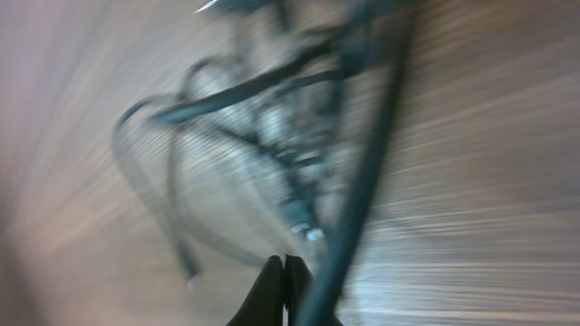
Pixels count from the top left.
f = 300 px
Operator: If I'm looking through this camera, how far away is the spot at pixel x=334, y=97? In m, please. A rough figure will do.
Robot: The spot at pixel x=334, y=97 sits about 0.15 m away.
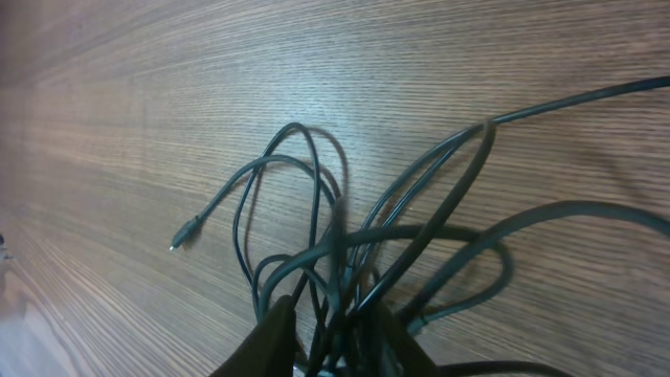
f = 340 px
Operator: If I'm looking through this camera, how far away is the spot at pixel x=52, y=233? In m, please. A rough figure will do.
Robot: The spot at pixel x=52, y=233 sits about 0.46 m away.
